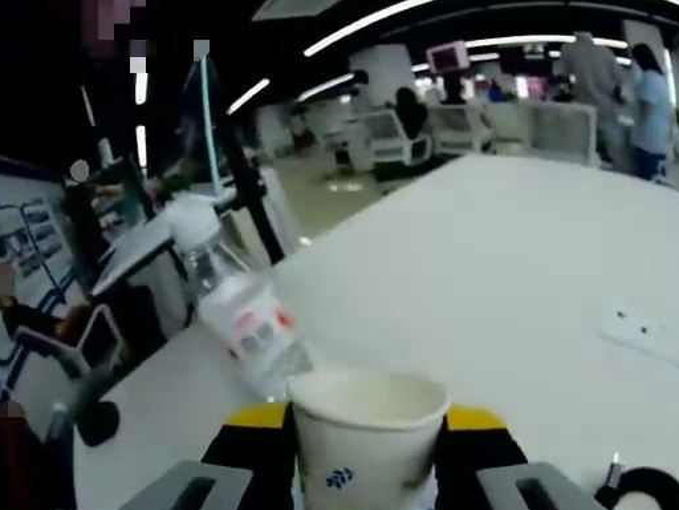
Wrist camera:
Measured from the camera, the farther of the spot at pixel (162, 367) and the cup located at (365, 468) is the spot at pixel (162, 367).
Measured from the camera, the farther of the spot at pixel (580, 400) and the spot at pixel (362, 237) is the spot at pixel (362, 237).
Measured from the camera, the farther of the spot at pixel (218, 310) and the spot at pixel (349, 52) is the spot at pixel (349, 52).
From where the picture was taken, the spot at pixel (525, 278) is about 265mm away.
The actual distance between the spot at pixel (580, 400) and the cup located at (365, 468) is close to 188mm.
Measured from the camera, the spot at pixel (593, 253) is 254mm away.
